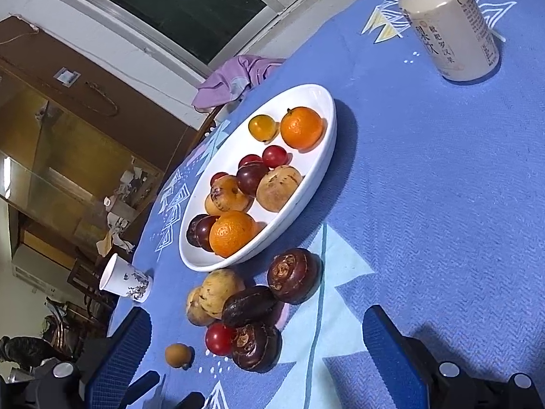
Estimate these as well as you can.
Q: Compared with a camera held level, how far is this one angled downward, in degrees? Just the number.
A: 30
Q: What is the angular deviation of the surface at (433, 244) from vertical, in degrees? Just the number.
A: 90
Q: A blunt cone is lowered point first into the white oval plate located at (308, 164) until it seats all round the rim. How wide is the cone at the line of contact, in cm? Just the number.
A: 24.8
